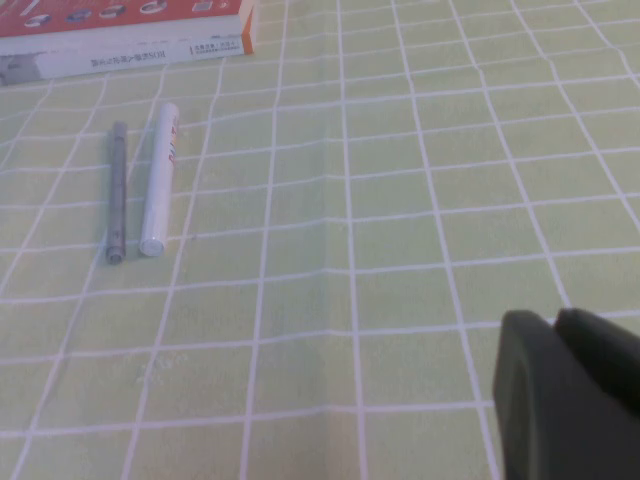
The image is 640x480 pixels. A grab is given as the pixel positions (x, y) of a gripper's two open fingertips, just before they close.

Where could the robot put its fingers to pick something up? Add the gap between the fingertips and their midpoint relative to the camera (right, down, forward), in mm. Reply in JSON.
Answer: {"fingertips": [[135, 179], [191, 169]], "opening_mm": 36, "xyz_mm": [-95, -46, 385]}

